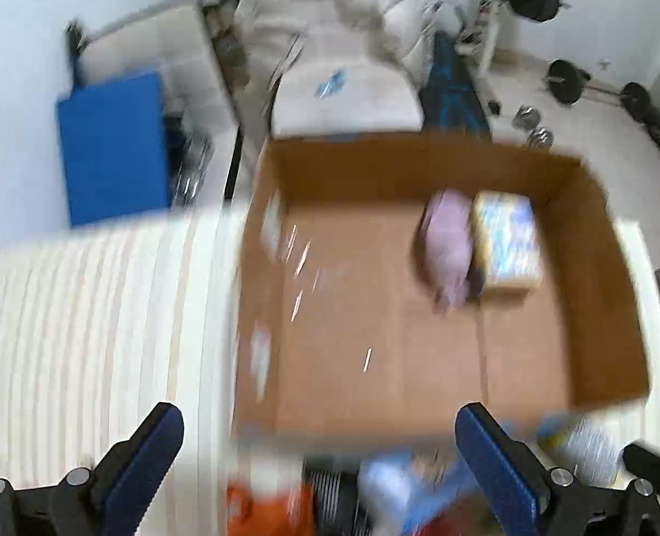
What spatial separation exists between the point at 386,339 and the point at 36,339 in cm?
43.5

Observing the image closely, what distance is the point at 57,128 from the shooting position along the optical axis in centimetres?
54.9

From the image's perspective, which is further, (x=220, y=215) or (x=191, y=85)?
(x=191, y=85)

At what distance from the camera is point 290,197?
1.133 feet

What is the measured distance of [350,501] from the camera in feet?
0.763

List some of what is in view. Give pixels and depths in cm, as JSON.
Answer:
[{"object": "cardboard box", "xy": [607, 285], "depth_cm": 23.0}, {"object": "dark striped packet", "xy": [343, 516], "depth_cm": 22.8}, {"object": "striped white table", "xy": [95, 318], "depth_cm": 32.6}, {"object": "pale blue packet", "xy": [397, 489], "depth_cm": 21.5}, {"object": "blue-and-white pack", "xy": [509, 241], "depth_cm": 28.0}, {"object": "orange packet", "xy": [268, 516], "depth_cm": 22.1}]

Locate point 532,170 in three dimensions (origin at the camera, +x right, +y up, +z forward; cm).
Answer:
(20.3, 10.3, 29.2)

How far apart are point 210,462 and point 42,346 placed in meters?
0.276

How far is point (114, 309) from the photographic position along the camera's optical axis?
12.94 inches

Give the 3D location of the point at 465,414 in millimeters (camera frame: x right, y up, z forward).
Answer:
(44, -45, 95)

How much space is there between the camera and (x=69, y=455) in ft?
0.846

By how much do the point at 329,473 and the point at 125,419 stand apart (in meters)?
0.213

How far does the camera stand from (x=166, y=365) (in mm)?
301

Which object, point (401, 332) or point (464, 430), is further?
point (401, 332)

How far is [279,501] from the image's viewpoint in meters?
0.228

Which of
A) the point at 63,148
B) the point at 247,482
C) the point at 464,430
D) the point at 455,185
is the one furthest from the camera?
the point at 63,148

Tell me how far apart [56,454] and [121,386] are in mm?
140

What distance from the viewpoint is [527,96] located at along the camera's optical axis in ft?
4.627
